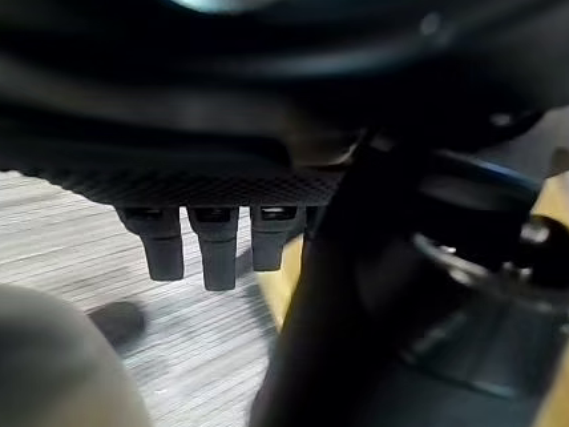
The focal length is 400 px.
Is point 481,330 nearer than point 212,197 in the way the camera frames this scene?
Yes

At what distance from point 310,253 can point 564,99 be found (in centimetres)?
4.3

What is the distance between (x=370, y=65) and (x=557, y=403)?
462 millimetres

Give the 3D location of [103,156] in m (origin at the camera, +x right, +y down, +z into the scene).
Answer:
(-0.028, -0.009, 0.062)

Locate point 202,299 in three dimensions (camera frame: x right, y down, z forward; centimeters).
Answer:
(-11.7, 12.3, 55.8)

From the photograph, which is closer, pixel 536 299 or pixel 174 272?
pixel 536 299

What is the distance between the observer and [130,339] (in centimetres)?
50.9

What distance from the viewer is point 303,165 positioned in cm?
6.7

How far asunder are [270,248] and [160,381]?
453 mm

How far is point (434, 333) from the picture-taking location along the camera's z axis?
46mm

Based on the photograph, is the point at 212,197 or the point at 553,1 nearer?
the point at 553,1

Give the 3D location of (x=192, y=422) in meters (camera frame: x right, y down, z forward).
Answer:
(-0.125, 0.281, 0.519)

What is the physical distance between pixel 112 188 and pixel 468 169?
0.212 feet

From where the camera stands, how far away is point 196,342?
1.790 ft

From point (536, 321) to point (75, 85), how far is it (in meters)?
0.063

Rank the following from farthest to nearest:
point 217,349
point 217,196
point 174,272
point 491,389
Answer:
point 217,349, point 174,272, point 217,196, point 491,389

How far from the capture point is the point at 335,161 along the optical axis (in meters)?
0.067

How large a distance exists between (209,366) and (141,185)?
1.707 feet

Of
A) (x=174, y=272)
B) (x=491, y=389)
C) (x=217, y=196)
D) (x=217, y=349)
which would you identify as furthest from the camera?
(x=217, y=349)

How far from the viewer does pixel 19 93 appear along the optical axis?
0.053 meters

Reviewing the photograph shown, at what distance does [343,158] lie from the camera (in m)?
0.066

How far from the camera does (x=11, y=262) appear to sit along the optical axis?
0.467m

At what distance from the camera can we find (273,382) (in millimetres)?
64
